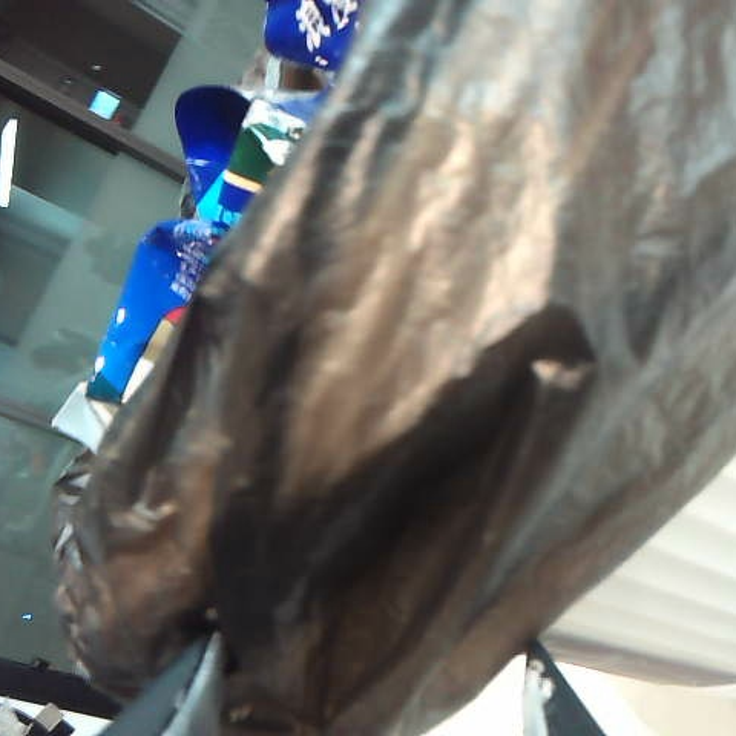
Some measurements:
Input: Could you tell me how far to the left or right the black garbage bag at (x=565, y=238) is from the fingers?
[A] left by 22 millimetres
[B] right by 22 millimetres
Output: B
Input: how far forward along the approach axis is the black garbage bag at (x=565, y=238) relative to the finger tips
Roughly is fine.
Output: 7 millimetres
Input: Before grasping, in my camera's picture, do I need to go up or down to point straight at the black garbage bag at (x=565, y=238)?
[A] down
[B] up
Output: B
